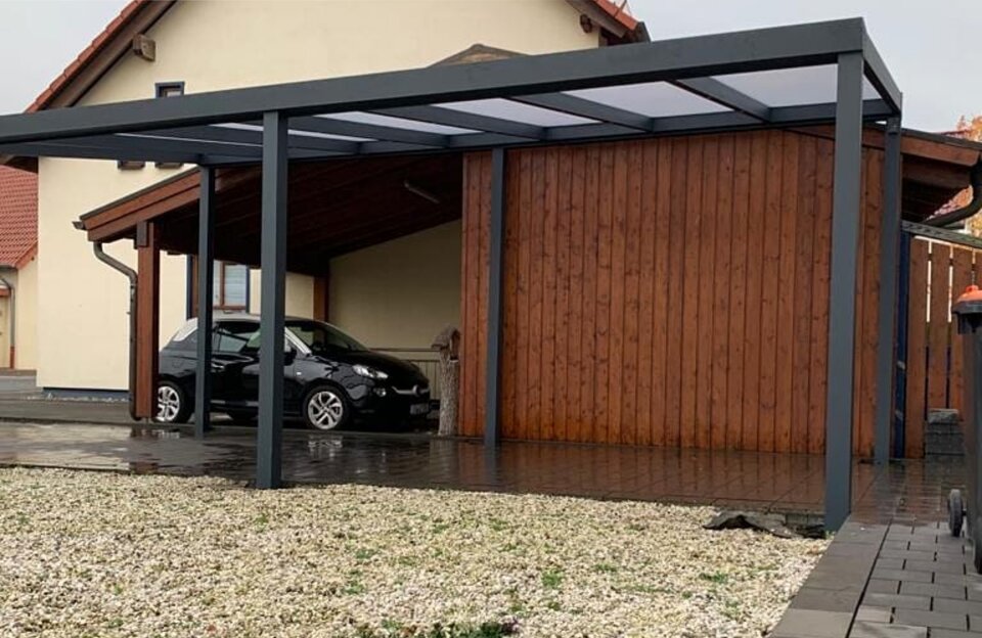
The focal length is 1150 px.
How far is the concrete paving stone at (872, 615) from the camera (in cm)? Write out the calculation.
Opposite edges: (857, 612), (893, 615)
Real span: about 14.5 cm
Span in pixels = sqrt((893 - 857)^2 + (615 - 612)^2) = 36 px
Distance = focal length * real span / span in pixels = 1150 * 14.5 / 36 = 463.2 cm
